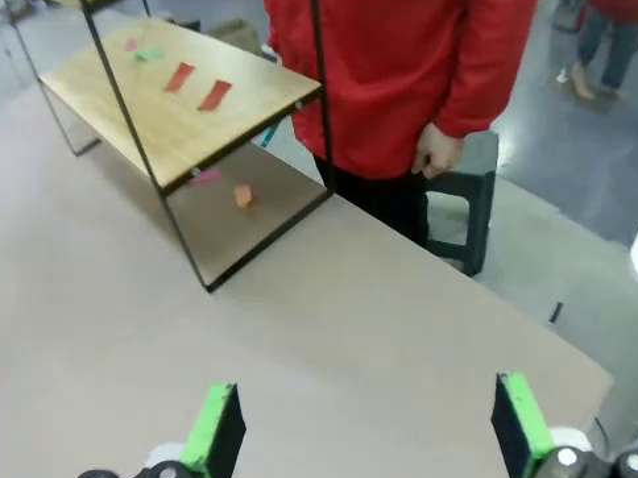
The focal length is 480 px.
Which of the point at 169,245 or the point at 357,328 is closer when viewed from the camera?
the point at 357,328

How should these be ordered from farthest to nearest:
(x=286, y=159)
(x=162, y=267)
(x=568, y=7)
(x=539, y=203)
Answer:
(x=568, y=7) > (x=286, y=159) > (x=539, y=203) > (x=162, y=267)

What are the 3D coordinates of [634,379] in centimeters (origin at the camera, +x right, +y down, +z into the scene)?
(98.0, 43.6, 120.4)

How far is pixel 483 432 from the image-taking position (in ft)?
1.278

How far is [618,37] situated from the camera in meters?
1.874

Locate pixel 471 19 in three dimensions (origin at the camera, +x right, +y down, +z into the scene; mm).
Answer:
(198, -295, 564)

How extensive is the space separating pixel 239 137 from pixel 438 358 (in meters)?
0.286

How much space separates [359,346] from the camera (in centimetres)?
46.2

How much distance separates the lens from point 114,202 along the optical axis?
0.634 meters

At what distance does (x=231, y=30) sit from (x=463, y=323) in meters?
2.471

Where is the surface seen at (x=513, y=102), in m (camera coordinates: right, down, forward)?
(0.959, -0.692, 2.164)

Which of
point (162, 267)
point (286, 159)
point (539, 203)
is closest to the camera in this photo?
point (162, 267)

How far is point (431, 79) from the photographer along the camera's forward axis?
0.646 m

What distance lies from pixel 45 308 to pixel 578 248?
1.646 meters

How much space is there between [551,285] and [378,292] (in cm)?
121.0

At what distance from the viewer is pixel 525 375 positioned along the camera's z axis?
16.56 inches

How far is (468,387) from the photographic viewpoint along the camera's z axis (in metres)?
0.420

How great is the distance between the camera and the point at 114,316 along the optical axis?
509 millimetres

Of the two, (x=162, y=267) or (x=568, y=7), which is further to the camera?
(x=568, y=7)

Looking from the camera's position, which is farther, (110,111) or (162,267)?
(162,267)

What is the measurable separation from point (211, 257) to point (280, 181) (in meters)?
0.147

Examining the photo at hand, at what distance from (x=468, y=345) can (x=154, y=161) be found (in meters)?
0.352

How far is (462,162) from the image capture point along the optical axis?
1280mm
